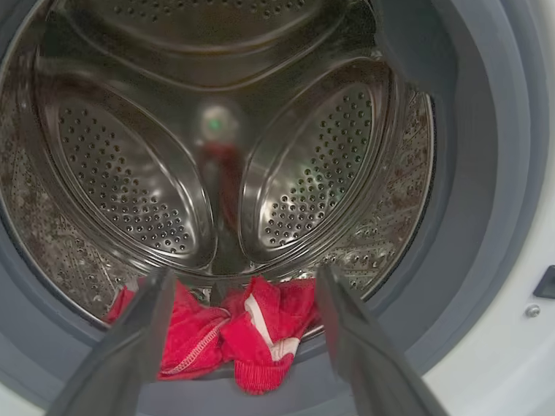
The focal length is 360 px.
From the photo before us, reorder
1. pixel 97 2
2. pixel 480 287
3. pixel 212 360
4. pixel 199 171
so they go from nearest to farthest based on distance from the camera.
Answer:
pixel 480 287 → pixel 212 360 → pixel 97 2 → pixel 199 171

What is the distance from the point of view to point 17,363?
0.603ft

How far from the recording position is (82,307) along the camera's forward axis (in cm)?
26.3

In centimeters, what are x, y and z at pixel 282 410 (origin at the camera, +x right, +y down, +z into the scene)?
(0.4, 13.8, 23.7)

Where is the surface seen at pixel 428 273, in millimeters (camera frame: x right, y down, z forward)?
(95, 41, 230)

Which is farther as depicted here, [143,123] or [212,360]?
[143,123]

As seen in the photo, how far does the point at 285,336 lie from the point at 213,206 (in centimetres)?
26.9

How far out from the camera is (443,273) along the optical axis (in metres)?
0.219

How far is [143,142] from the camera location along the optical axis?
1.532 ft

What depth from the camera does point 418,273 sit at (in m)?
0.239

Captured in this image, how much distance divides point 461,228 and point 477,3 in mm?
115

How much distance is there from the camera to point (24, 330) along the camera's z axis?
0.196 m

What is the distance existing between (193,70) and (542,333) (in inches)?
16.60

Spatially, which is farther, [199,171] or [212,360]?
[199,171]

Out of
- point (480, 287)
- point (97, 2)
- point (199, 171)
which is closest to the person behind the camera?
point (480, 287)

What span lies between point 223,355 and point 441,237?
0.587 ft

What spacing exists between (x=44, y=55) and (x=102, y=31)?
72 millimetres

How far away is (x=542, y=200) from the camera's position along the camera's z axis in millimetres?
192

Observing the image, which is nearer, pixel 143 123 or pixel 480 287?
pixel 480 287

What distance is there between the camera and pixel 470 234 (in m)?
0.202

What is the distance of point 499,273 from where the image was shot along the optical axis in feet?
0.668

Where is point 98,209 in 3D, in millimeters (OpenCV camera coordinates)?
(-248, 3, 474)

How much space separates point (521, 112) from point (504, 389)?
0.189 meters
